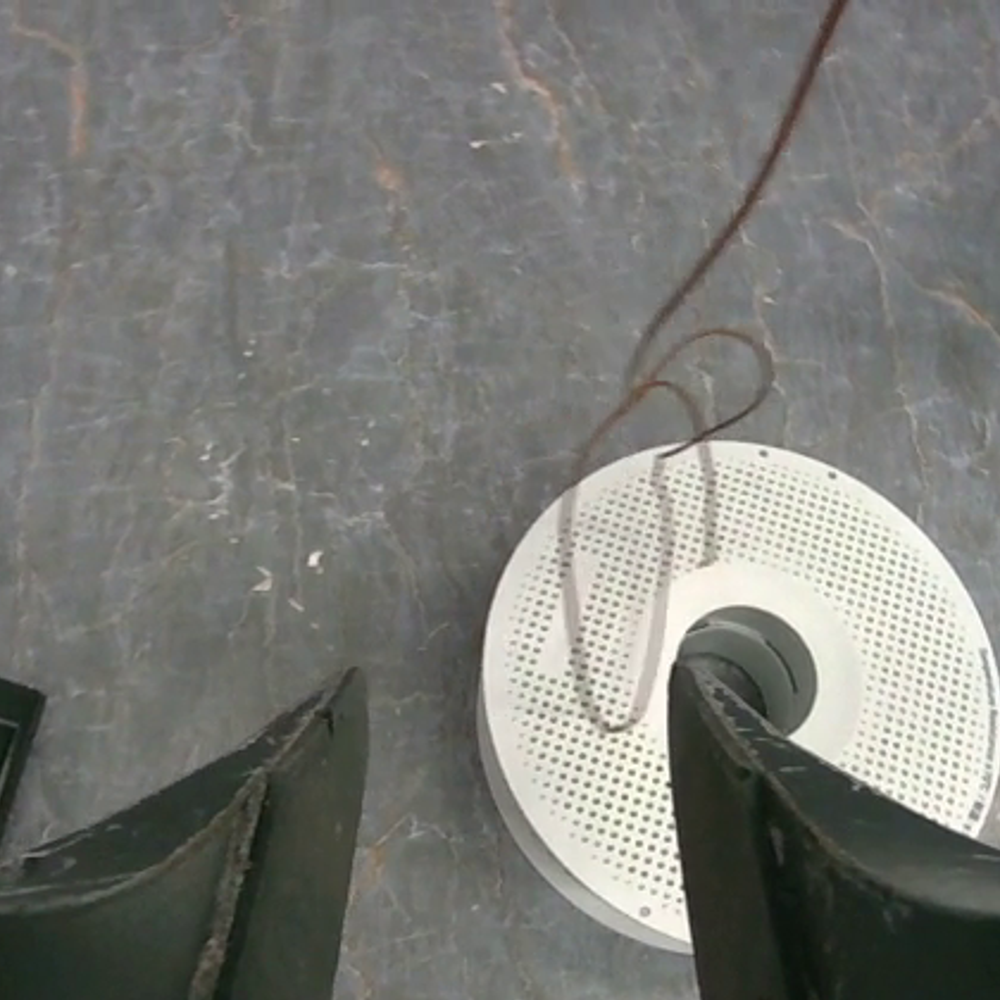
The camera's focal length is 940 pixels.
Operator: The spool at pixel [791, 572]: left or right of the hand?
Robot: Should be right.
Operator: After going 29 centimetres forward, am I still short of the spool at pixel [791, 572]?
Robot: No.
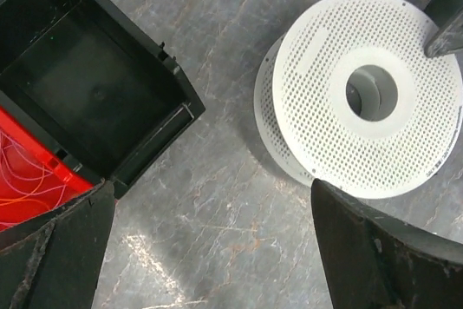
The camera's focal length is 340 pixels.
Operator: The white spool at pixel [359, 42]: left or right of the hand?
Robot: Should be right.
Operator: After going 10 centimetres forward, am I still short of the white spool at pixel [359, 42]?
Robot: Yes.
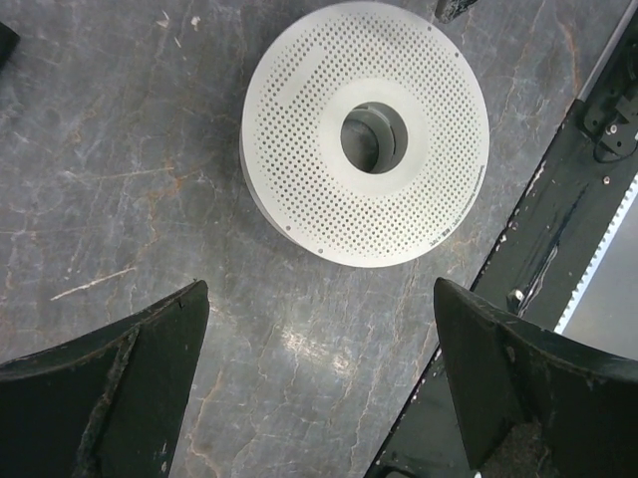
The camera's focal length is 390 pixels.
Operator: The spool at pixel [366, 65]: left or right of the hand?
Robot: Should be right.
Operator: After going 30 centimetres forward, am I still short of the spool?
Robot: No.
